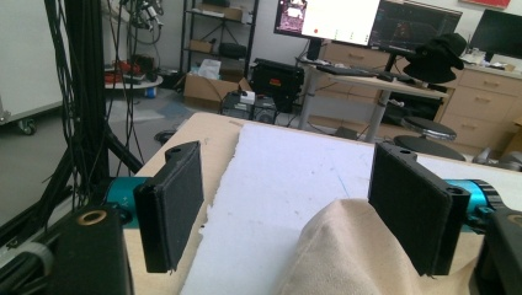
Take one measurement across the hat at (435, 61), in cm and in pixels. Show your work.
Physical span ≈ 24.4 cm
Edge pixels: (435, 38), (435, 82)
Span in pixels = 82 - 38 = 44 px
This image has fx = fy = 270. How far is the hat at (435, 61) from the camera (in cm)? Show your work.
Distance from the camera = focal length · physical span / span in pixels = 270 · 24.4 / 44 = 149.7 cm
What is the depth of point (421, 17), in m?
1.682
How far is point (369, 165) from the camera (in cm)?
36.9
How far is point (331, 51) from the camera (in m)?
2.371
